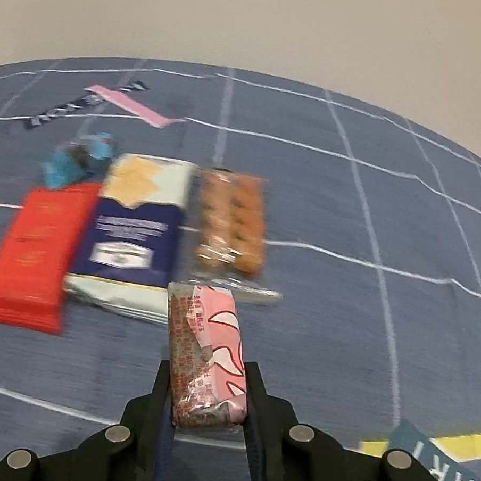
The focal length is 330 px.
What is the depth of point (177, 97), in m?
0.300
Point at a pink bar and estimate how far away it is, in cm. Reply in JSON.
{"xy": [116, 97], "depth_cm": 29.4}
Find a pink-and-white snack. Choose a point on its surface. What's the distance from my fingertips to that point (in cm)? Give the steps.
Where the fingertips would meet: pixel (210, 378), depth ≈ 12.9 cm
Pink-and-white snack: pixel (205, 345), depth ≈ 10.7 cm
Forward = object depth - fingertip depth = 10.7 - 12.9 = -2.2 cm
Right of the fingertips ≈ -0.2 cm
Down from the fingertips ≈ -1.8 cm
Straight-line distance = √(forward² + right² + down²) = √((-2.2)² + (-0.2)² + (-1.8)²) = 2.8 cm
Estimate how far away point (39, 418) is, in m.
0.139
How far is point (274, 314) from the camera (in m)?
0.184
